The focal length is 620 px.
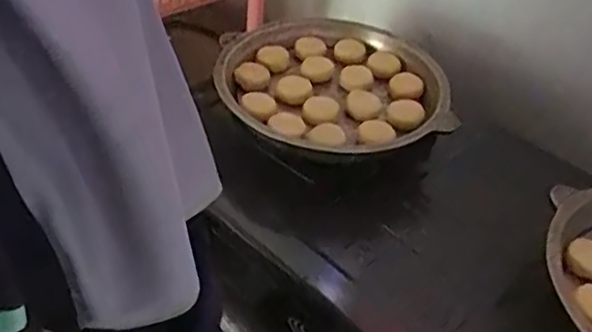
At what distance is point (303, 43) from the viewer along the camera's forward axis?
759 millimetres

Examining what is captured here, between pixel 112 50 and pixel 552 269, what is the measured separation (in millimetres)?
438

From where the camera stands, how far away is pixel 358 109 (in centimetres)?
70.3

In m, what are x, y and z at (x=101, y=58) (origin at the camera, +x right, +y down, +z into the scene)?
(-0.065, -0.036, 0.209)

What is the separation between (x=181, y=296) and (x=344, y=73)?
0.50 metres

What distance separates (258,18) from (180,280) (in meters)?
0.72

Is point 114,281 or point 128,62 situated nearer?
point 128,62

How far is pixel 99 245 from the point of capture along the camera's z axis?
0.822 ft

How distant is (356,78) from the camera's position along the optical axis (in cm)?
73.4

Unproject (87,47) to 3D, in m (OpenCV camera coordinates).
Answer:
(-0.069, -0.039, 0.205)

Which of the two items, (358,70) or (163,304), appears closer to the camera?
(163,304)

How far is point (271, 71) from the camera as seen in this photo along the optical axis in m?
0.75

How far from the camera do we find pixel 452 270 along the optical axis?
2.220ft

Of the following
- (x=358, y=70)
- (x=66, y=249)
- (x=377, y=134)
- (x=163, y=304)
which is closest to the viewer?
(x=66, y=249)

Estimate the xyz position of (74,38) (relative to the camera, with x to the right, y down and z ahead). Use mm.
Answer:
(-72, -41, 202)

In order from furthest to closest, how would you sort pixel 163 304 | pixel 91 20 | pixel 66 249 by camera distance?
1. pixel 163 304
2. pixel 66 249
3. pixel 91 20

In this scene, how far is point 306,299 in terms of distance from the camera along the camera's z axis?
0.58m

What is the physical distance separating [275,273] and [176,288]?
329 millimetres

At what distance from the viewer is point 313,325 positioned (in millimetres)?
580

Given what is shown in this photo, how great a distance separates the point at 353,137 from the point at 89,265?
16.37 inches

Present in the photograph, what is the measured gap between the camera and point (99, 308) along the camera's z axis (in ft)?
0.89

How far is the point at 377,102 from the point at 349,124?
0.188 ft

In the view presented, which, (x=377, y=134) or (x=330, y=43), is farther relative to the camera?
(x=330, y=43)
